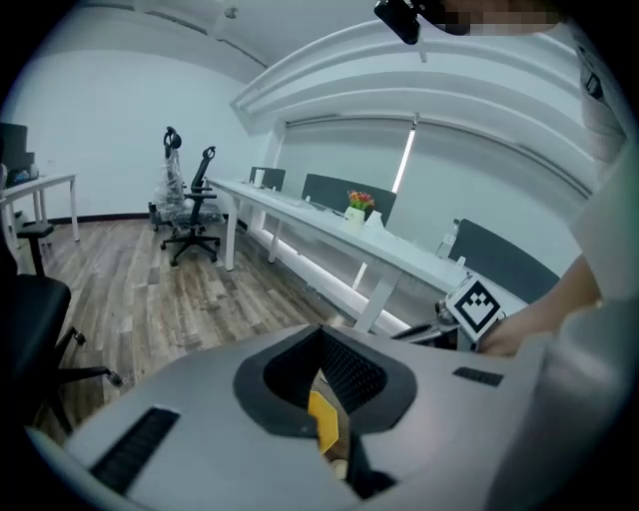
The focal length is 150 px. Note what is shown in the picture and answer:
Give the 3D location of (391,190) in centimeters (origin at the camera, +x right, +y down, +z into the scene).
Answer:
(59.8, -51.6, 112.3)

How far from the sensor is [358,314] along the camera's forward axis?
117.6cm

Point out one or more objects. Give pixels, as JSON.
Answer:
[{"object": "yellow can", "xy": [324, 421]}]

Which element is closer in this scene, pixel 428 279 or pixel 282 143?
pixel 428 279

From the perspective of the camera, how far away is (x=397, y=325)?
3.663 feet

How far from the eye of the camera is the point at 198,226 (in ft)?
3.77

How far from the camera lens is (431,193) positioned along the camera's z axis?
932mm

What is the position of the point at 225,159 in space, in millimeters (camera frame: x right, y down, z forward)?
(-1557, -1553, 2030)

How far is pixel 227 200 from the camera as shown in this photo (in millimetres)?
2448

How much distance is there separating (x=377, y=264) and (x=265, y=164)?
220.0 cm

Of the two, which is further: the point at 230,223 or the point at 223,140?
the point at 223,140

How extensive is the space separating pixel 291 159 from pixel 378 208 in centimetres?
152.5

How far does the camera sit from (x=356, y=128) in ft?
4.02

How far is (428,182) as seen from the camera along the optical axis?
0.93 m

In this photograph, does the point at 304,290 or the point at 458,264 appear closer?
the point at 458,264

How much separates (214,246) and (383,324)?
6.372 ft

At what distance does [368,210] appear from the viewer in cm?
93.0

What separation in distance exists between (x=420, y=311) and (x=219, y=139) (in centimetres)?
343.5
